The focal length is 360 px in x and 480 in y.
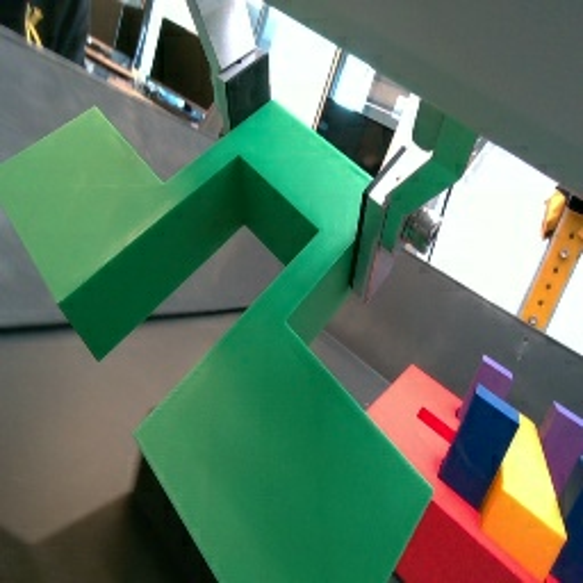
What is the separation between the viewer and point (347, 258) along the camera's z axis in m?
0.117

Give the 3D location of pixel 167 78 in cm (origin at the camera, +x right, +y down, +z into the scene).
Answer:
(-90.3, -122.5, 270.9)

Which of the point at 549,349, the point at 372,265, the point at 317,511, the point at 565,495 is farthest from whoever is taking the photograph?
the point at 549,349

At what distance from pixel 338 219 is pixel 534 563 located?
222 millimetres

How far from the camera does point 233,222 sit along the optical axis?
14.3 cm

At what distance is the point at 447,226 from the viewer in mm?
816

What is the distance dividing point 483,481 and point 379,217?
0.219m

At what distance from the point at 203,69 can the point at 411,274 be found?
255.5 centimetres

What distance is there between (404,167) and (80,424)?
0.764 feet

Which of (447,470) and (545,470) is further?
(545,470)

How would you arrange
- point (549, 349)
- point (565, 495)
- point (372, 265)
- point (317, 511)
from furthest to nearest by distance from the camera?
point (549, 349) → point (565, 495) → point (372, 265) → point (317, 511)

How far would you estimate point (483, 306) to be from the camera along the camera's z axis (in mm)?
501

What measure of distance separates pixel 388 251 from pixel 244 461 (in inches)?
2.57

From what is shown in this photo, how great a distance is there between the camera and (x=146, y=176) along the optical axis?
124 millimetres

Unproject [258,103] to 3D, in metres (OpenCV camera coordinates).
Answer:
(-0.011, -0.057, 0.143)

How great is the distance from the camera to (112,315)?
118 millimetres

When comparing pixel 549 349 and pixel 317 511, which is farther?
pixel 549 349

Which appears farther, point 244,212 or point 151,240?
point 244,212

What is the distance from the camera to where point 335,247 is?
11.4 centimetres

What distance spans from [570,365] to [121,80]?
313.4cm

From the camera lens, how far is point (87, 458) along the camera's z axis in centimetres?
21.6

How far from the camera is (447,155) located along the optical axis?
0.088 m

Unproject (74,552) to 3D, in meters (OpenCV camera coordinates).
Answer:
(-0.100, 0.093, 0.166)
